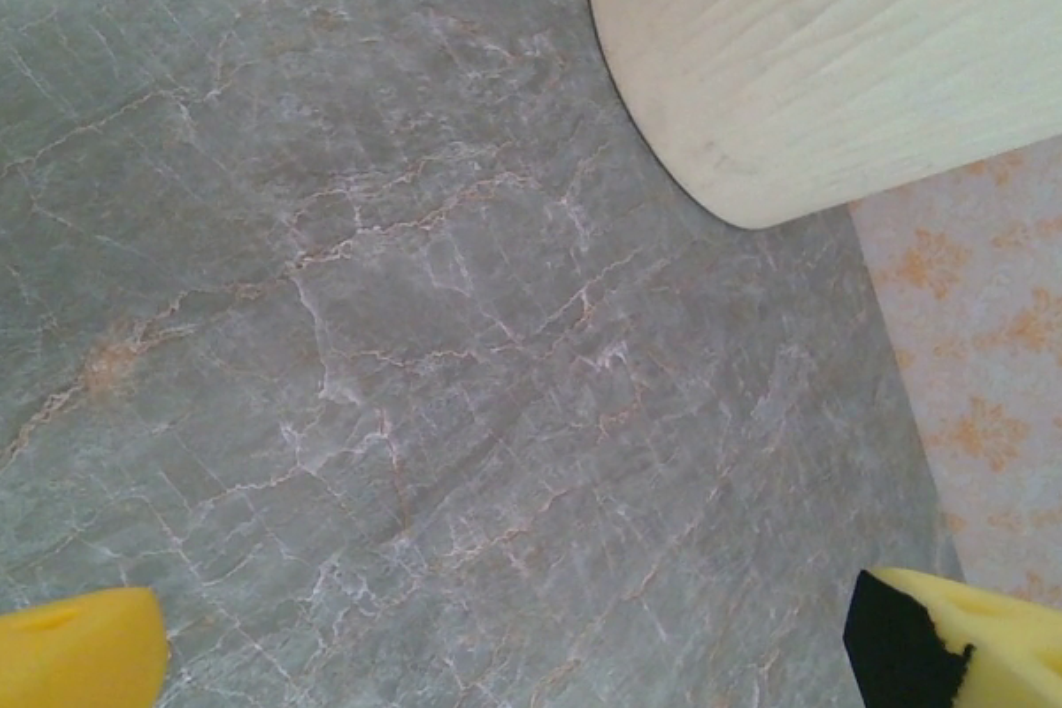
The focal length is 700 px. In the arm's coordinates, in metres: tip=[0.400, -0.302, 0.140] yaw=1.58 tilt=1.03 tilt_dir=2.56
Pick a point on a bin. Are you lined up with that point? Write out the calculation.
Bin: pixel (822, 45)
Where the gripper would land if lowered vertically: (187, 602)
Offset right in the picture ≈ 0.203 m
Offset up in the picture ≈ 0.230 m
Picture right, in the arm's axes = (cos(yaw), sin(yaw)) = (cos(1.58), sin(1.58)) = (-0.009, 1.000)
Picture up, in the arm's axes = (-sin(yaw), cos(yaw)) = (-1.000, -0.009)
Move = offset right × picture right + offset up × picture up = 0.203 × (-0.009, 1.000) + 0.230 × (-1.000, -0.009) = (-0.232, 0.201) m
Goal = tip + move = (0.400, -0.302) + (-0.232, 0.201) = (0.168, -0.101) m
Distance to move = √((-0.232)² + 0.201²) = 0.307 m
Lined up (within 0.02 m)? 0.307 ≥ 0.02, so no
